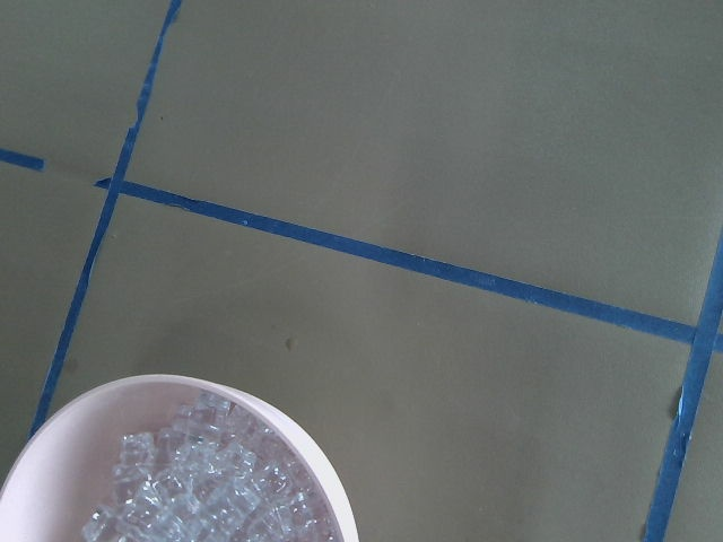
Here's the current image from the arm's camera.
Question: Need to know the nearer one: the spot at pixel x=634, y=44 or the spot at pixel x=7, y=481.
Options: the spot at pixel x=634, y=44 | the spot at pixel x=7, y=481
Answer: the spot at pixel x=7, y=481

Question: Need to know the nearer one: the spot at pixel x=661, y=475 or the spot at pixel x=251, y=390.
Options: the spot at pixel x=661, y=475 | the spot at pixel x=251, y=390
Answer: the spot at pixel x=661, y=475

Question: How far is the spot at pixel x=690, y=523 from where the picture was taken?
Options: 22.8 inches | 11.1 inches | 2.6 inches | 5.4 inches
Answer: 11.1 inches

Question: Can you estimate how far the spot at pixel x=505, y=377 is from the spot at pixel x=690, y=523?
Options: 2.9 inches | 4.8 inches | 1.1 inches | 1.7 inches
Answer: 4.8 inches

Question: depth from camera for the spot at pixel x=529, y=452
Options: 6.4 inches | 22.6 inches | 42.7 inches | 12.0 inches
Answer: 12.0 inches

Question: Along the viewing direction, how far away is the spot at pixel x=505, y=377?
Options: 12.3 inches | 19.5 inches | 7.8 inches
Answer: 12.3 inches

